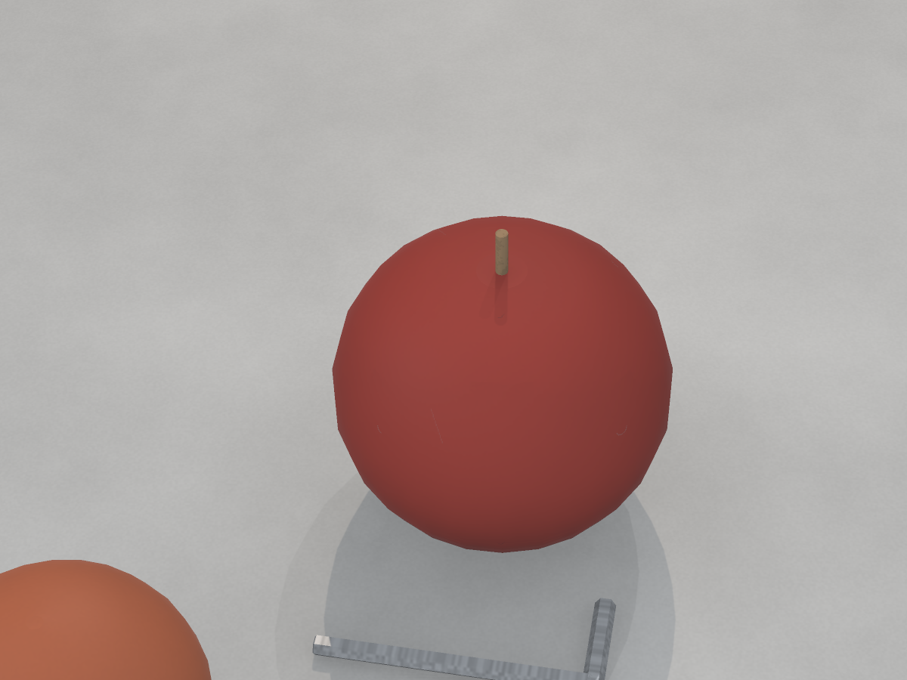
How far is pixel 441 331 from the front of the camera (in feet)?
1.264

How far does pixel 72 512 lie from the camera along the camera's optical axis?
43.6 centimetres

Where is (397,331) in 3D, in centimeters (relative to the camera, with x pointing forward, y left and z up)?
(39.0, 1.1, 0.2)

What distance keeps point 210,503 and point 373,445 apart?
0.058 meters

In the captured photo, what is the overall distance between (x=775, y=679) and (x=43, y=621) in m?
0.150

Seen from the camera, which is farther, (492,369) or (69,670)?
(492,369)

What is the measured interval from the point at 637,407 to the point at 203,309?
13.2 cm

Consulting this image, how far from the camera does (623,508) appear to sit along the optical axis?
0.433m

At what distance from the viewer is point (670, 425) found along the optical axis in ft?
1.476

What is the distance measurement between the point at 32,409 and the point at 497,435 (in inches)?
5.14

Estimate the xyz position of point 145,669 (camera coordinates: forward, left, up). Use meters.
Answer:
(0.347, 0.054, -0.058)

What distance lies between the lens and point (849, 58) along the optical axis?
54.2 cm

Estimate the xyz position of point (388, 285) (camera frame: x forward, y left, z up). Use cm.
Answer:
(39.9, 1.3, 1.1)

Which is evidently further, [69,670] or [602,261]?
[602,261]

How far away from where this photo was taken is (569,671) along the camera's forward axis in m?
0.399

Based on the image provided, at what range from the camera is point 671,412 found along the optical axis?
1.485 feet

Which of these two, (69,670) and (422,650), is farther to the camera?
(422,650)

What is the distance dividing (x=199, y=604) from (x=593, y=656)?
84 millimetres

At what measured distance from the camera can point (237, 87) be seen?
0.538 m

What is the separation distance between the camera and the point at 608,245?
49.2cm

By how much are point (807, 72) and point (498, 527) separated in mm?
202
